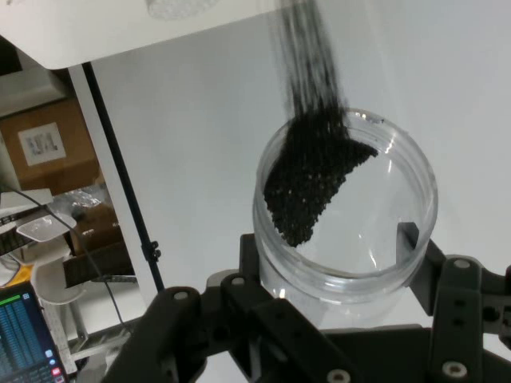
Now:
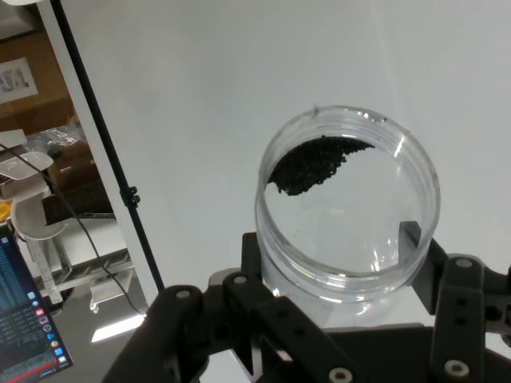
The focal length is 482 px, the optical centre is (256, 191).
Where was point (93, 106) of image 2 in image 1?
[118, 163]
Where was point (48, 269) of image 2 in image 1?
[64, 337]
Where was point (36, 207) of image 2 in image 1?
[56, 270]
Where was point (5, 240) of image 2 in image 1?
[27, 296]
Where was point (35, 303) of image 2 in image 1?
[52, 362]
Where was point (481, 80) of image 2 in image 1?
[496, 137]
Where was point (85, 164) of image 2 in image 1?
[108, 227]
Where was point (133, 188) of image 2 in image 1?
[155, 243]
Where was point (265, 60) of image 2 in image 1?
[283, 121]
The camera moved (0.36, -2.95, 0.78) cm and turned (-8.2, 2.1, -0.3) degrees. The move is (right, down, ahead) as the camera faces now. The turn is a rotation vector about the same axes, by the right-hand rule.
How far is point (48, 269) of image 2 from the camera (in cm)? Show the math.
Same point in image 1: (64, 337)
Lens distortion: small
Without the rotation = (64, 337) rotated by (8.2, -2.1, 0.3) degrees = (49, 265)
Disparity in y = 265 − 269 = -4 px, too small to triangulate
Estimated depth ≈ 357.8 cm
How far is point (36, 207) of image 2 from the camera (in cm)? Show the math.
Same point in image 1: (56, 270)
Lens distortion: small
Without the rotation = (56, 270) rotated by (8.2, -2.1, 0.3) degrees = (37, 200)
Disparity in y = 200 − 207 = -7 px, too small to triangulate
Estimated depth ≈ 230.4 cm
